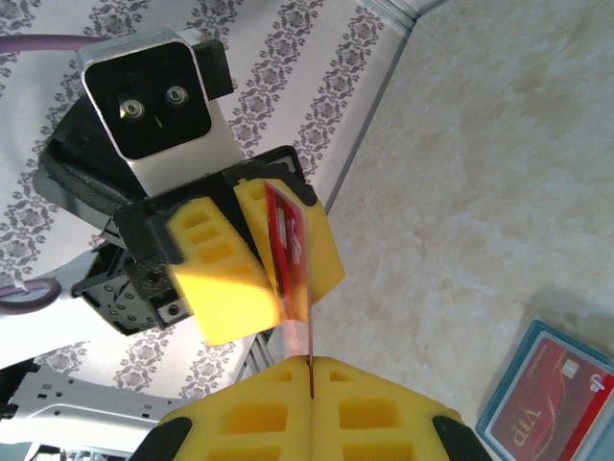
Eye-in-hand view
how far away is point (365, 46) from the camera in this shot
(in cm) 77.8 cm.
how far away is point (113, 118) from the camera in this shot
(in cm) 15.2 cm.
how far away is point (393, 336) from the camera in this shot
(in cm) 43.8 cm.
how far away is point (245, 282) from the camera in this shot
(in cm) 11.7 cm.
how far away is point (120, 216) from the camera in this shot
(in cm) 16.6 cm.
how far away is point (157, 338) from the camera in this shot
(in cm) 75.4 cm.
